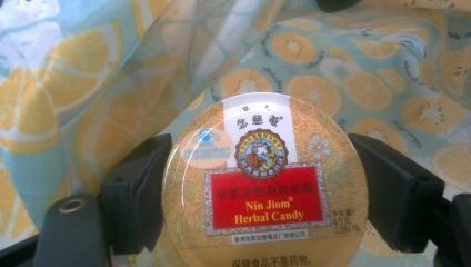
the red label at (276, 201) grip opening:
0.5 inches.
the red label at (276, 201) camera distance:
2.7 inches.
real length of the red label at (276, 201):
1.2 inches.
